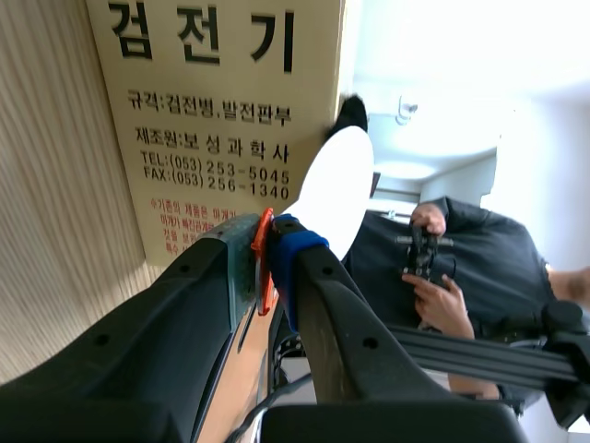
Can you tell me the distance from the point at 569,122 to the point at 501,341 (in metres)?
2.45

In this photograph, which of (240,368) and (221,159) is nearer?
(221,159)

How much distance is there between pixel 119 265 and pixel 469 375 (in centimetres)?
81.5

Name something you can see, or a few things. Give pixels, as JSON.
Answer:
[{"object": "white oval paddle", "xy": [337, 190]}]

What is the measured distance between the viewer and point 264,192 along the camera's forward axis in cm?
16.8

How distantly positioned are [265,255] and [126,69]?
104 mm

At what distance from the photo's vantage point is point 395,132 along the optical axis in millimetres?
2961

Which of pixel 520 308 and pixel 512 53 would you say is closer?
pixel 520 308

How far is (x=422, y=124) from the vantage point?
9.236 ft

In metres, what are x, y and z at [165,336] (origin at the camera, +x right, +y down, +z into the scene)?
(-0.026, 0.022, 0.068)

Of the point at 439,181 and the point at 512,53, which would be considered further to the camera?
the point at 439,181

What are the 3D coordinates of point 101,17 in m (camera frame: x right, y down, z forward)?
(-0.079, -0.080, 0.141)

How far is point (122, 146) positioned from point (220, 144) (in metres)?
0.05

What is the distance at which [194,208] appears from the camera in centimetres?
18.4

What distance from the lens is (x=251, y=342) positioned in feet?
1.84

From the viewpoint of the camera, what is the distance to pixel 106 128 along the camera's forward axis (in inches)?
6.55

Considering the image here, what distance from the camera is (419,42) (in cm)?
215.0

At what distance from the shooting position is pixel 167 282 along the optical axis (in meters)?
0.08
